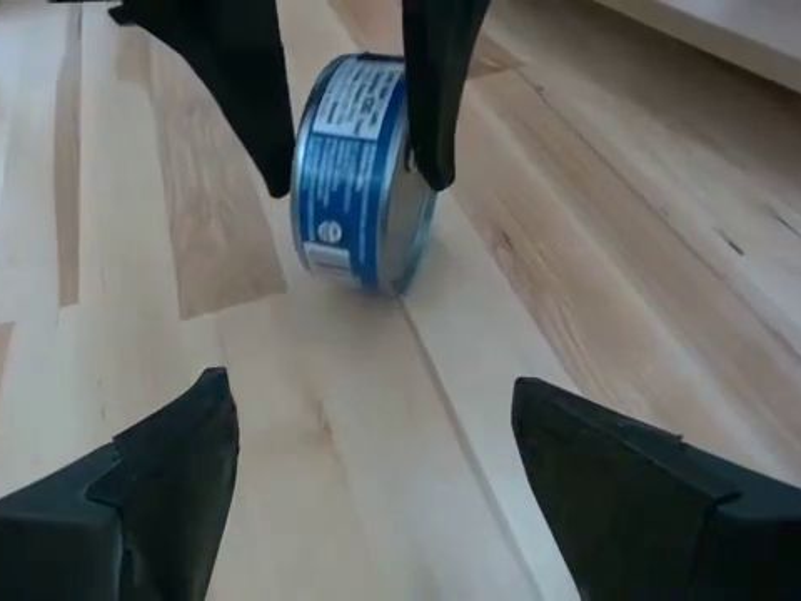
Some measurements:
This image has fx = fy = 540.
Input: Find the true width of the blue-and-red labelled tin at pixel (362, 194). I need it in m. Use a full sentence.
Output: Width-wise, the blue-and-red labelled tin at pixel (362, 194) comes in at 0.042 m.
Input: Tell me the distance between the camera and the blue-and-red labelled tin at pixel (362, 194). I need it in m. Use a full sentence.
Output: The camera sees the blue-and-red labelled tin at pixel (362, 194) at a depth of 0.162 m.
